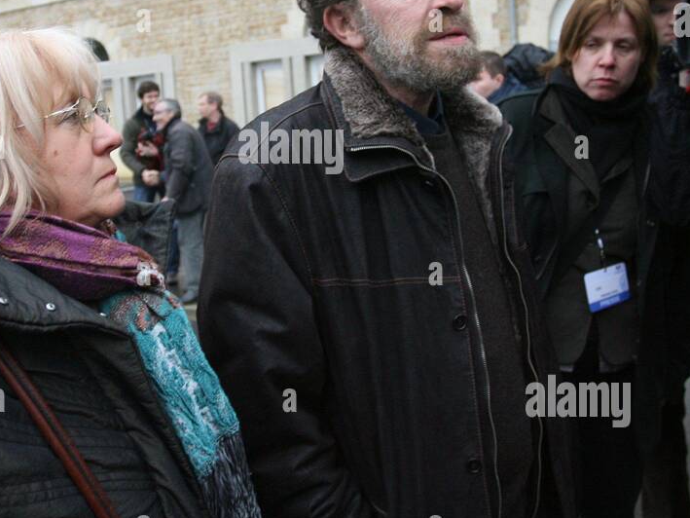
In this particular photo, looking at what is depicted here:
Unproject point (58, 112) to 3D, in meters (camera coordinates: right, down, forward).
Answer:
(-0.50, -0.25, 1.41)

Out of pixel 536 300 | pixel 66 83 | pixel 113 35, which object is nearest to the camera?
pixel 66 83

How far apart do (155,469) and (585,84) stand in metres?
1.91

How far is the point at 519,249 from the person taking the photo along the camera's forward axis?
1.99 metres

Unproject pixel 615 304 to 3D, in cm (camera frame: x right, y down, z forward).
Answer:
(83, 13, 263)

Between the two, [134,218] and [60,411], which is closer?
[60,411]

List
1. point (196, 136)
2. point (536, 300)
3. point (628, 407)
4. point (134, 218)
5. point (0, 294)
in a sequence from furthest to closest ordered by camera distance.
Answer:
1. point (196, 136)
2. point (628, 407)
3. point (536, 300)
4. point (134, 218)
5. point (0, 294)

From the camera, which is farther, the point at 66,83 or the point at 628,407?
the point at 628,407

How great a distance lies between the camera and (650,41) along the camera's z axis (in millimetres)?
2681

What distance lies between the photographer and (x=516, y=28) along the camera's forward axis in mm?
11487

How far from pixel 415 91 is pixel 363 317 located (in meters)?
0.55

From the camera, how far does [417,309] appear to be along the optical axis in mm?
1789

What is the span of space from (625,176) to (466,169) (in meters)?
0.89

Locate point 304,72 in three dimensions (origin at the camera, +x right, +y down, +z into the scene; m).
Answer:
(-0.66, -3.01, 13.27)

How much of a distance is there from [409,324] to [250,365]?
0.35 meters

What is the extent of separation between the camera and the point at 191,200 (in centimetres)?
803

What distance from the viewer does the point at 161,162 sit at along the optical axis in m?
8.45

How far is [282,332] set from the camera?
5.52 feet

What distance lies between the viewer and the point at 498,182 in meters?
2.01

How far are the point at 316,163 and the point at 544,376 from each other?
0.76 metres

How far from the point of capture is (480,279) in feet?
6.33

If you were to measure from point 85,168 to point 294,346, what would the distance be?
21.9 inches

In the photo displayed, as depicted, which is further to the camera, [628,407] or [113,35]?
[113,35]
